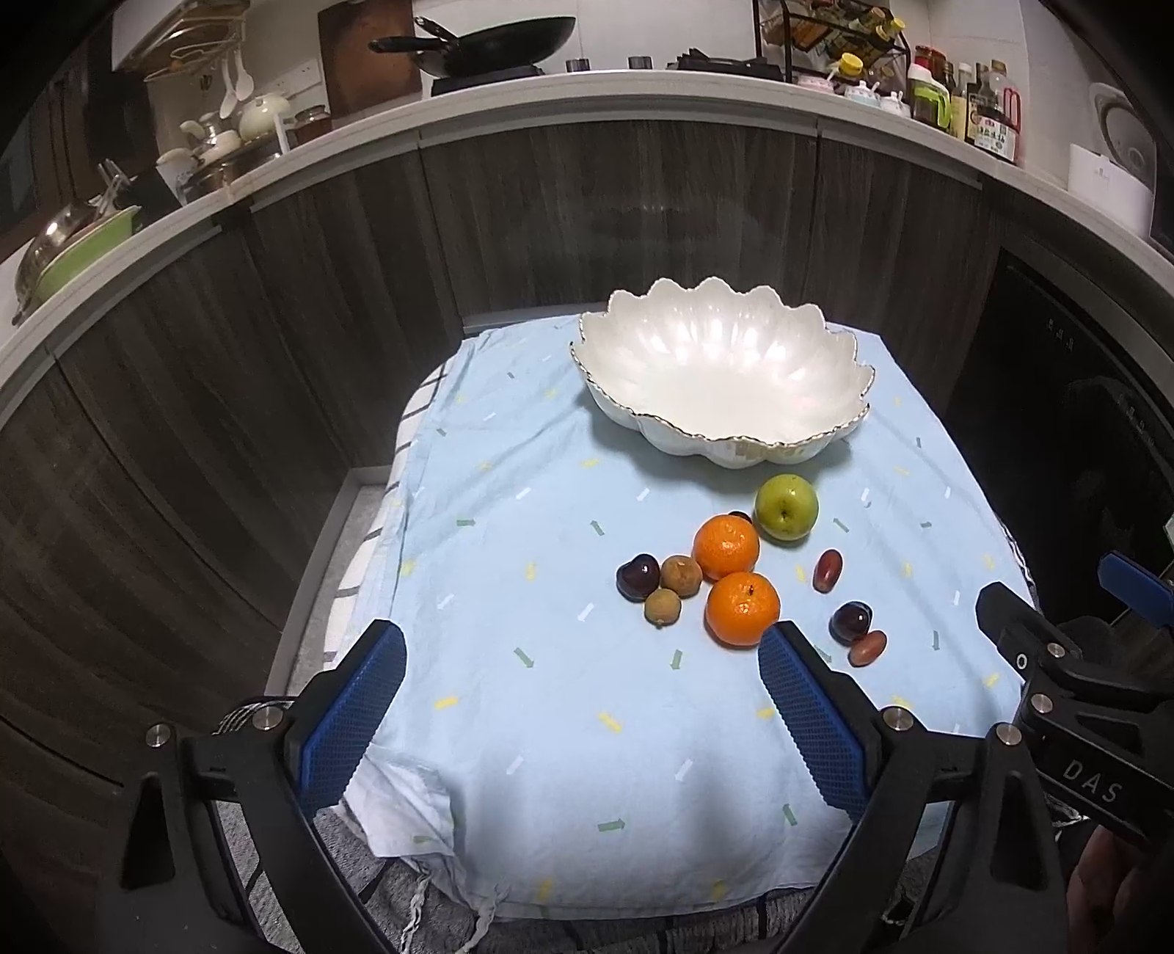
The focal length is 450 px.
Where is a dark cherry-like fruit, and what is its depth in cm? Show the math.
Location: (637, 577)
Edges: (620, 592), (658, 563)
Size in pixels = √((658 - 620)² + (592 - 563)²) = 48 px
Real size ≈ 3.2 cm
Depth = focal length · real size / size in pixels = 450 · 3.2 / 48 = 30.0 cm
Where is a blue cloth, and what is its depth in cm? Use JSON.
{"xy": [601, 763], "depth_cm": 22.3}
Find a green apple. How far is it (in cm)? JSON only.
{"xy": [784, 505], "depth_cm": 29.4}
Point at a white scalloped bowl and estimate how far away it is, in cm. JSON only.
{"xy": [719, 372], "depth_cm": 45.8}
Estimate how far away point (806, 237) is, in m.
0.568
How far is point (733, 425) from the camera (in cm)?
39.7
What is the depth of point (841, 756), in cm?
6.3
